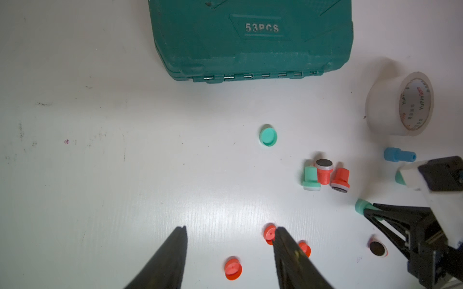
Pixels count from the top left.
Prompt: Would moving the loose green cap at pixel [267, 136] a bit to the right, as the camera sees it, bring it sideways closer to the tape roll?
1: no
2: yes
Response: 2

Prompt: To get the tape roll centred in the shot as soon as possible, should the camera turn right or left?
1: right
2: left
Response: 1

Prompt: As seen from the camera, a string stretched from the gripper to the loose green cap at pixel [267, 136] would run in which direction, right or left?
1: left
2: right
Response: 2

